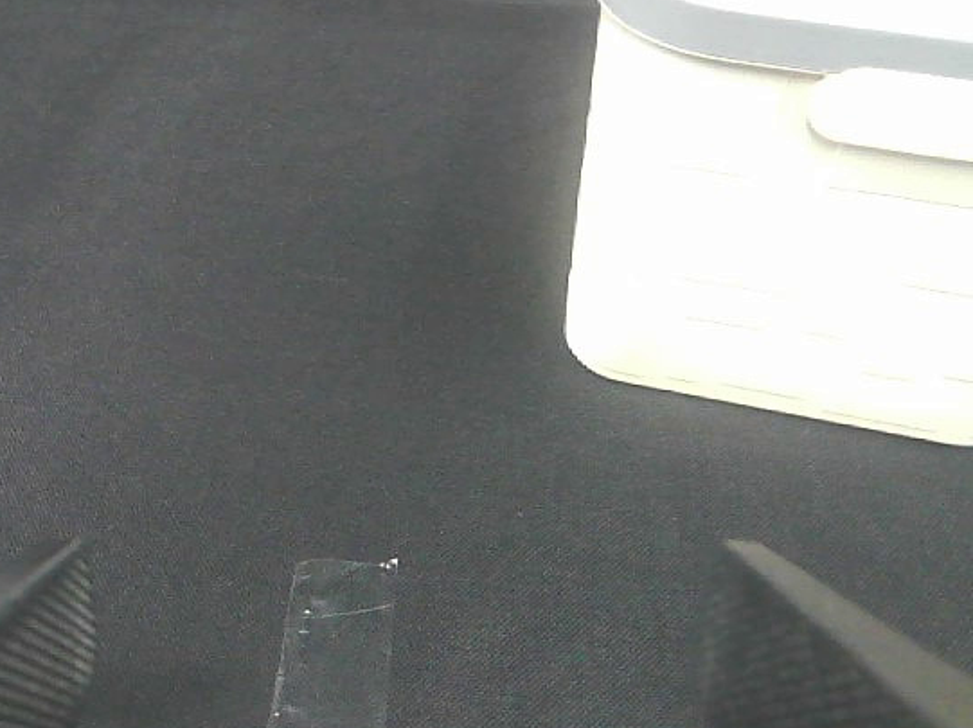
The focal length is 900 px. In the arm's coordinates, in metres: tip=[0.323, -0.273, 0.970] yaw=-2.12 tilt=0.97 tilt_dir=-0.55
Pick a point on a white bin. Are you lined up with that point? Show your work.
White bin: pixel (774, 241)
Going straight down, the gripper lands: below the picture
Error right in the picture ≈ 0.151 m
Error up in the picture ≈ 0.197 m
Picture right, in the arm's axes = (cos(yaw), sin(yaw)) = (cos(-2.12), sin(-2.12)) = (-0.522, -0.853)
Picture up, in the arm's axes = (-sin(yaw), cos(yaw)) = (0.853, -0.522)
Move = error right × picture right + error up × picture up = 0.151 × (-0.522, -0.853) + 0.197 × (0.853, -0.522) = (0.089, -0.232) m
Target = tip + move = (0.323, -0.273) + (0.089, -0.232) = (0.412, -0.505) m
Length of the move = √(0.089² + (-0.232)²) = 0.248 m
Lined up (within 0.02 m)? 0.248 ≥ 0.02, so no
